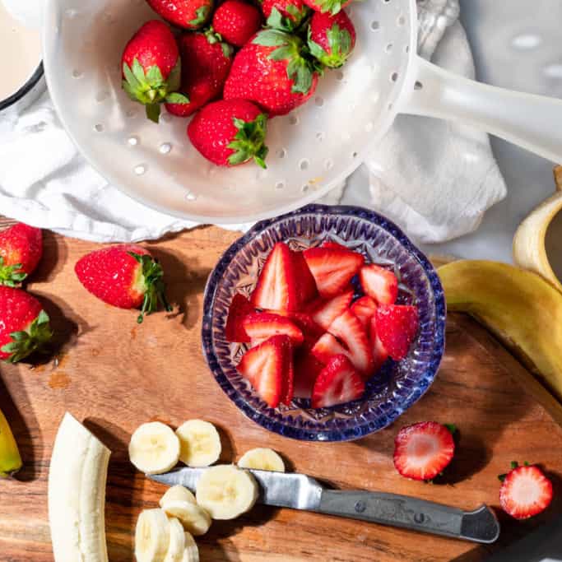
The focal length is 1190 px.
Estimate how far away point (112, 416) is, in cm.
68.0
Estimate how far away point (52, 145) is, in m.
0.69
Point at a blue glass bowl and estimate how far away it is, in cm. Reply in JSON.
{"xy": [387, 378], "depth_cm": 64.7}
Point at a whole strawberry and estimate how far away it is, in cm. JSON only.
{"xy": [152, 67], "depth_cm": 57.7}
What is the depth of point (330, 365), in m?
0.61
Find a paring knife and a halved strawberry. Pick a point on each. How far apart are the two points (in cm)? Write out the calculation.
Paring knife: at (361, 503), depth ≈ 64.5 cm
Halved strawberry: at (269, 369), depth ≈ 61.3 cm
Difference in the image plane ≈ 9.1 cm
Depth difference = 64.5 - 61.3 = 3.2 cm
Total distance = sqrt(difference in the image plane^2 + depth difference^2) = sqrt(9.1^2 + 3.2^2) = 9.6 cm
